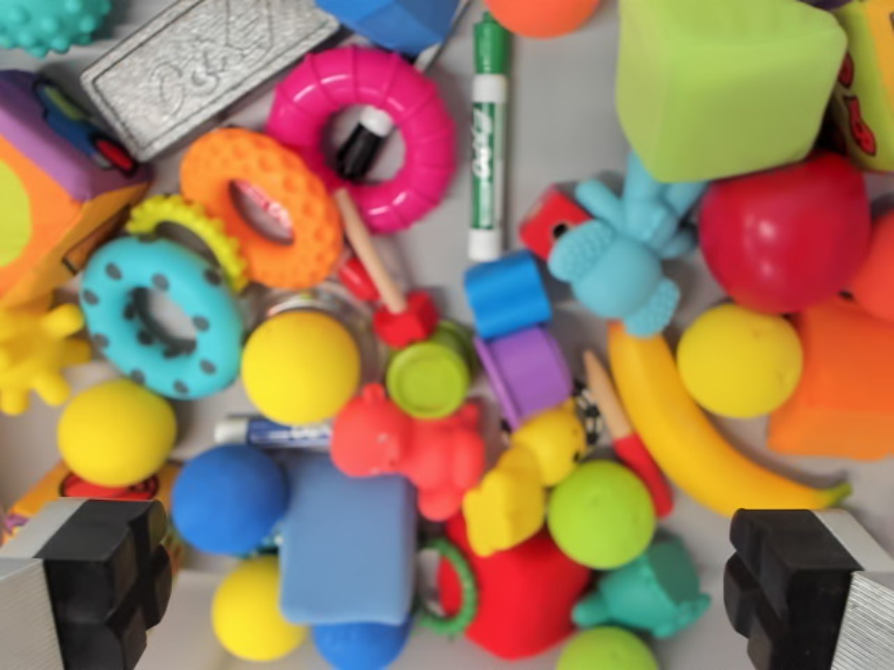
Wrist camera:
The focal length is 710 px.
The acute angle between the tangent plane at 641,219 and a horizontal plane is 15 degrees.
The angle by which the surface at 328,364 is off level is 46 degrees.
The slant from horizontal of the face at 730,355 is 33 degrees.
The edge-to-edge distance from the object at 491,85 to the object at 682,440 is 2.8 in.
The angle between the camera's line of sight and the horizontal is 71 degrees.
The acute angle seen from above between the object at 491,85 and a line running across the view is 90 degrees.
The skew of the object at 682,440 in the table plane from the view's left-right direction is 38 degrees.
